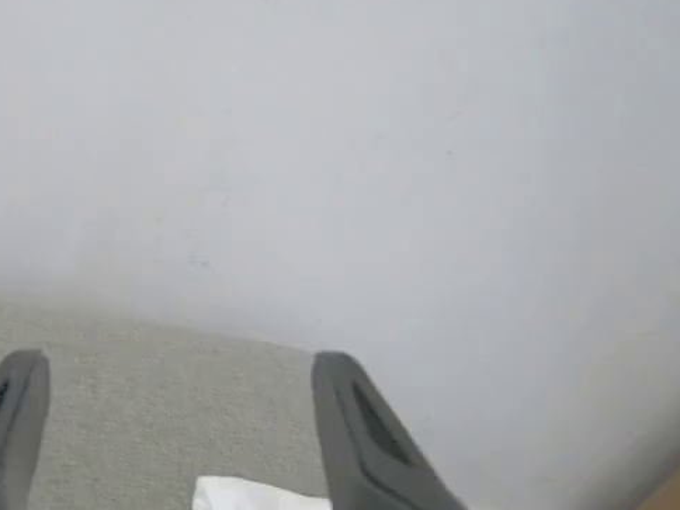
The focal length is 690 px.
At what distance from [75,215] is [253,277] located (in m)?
0.153

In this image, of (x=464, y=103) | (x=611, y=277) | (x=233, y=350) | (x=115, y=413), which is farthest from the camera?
(x=611, y=277)

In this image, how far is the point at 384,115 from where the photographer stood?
0.520 metres

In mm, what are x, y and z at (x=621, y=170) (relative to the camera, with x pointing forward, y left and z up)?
(605, -215, 65)

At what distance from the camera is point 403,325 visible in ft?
2.087

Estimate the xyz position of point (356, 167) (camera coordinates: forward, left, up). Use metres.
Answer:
(0.536, -0.010, 0.065)

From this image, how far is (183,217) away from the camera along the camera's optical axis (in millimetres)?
516

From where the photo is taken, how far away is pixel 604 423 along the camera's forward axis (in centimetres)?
78.2

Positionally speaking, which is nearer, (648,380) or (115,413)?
(115,413)

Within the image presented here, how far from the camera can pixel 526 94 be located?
1.779 feet

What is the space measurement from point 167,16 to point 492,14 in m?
0.218

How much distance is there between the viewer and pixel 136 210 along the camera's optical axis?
0.502 meters

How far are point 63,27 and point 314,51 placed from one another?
0.165 m

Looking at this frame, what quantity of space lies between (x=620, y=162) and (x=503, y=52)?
147 mm

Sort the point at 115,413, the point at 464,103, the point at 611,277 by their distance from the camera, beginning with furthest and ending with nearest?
the point at 611,277, the point at 464,103, the point at 115,413

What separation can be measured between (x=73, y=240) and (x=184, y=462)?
0.763ft

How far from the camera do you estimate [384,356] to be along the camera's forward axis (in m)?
0.649

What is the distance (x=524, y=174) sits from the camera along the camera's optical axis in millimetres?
581

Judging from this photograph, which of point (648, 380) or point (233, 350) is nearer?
point (233, 350)

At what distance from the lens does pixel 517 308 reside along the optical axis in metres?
0.659

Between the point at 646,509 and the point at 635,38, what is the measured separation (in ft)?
1.614

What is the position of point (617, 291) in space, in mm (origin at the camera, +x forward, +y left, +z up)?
(678, -239, -33)

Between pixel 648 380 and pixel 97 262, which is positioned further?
pixel 648 380
